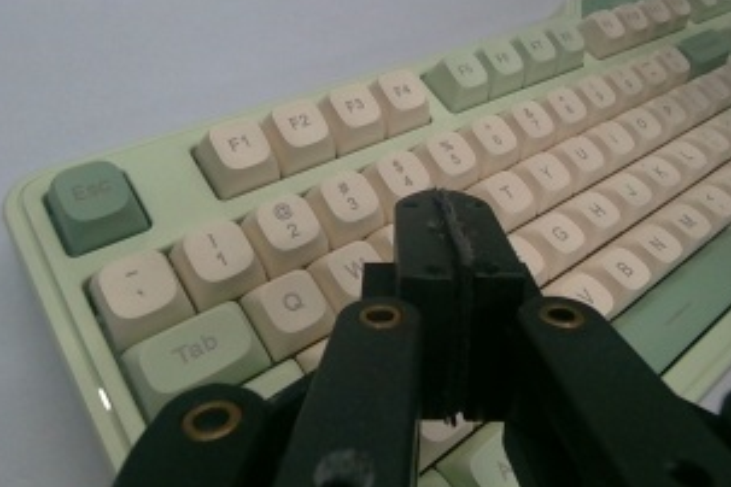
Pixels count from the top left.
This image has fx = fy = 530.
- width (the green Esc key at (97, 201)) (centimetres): 2.0
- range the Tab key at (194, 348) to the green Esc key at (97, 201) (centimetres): 4.2
